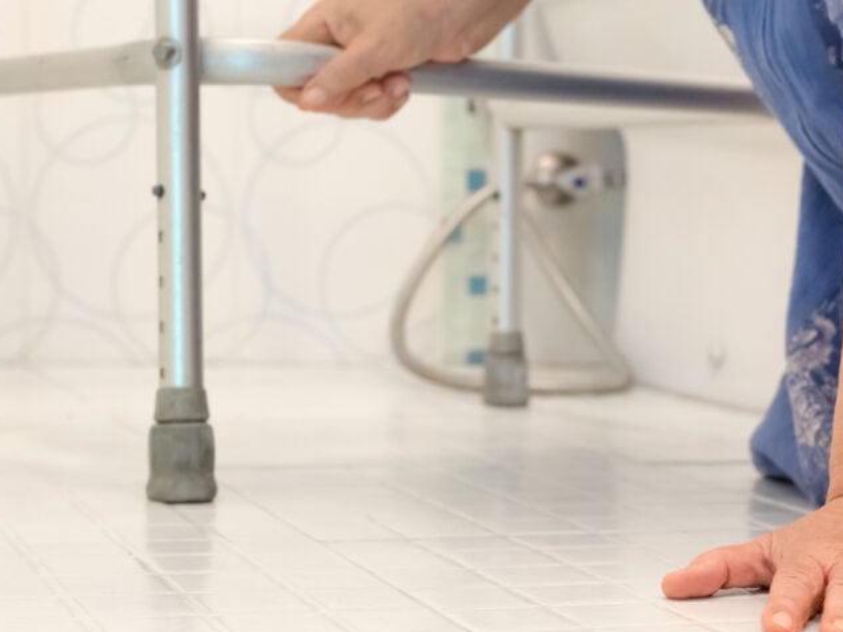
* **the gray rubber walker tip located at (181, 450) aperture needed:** 0.03 m
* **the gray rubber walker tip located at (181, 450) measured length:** 0.06 m
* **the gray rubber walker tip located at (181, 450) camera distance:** 1.54 m
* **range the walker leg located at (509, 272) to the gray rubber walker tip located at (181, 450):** 0.64 m
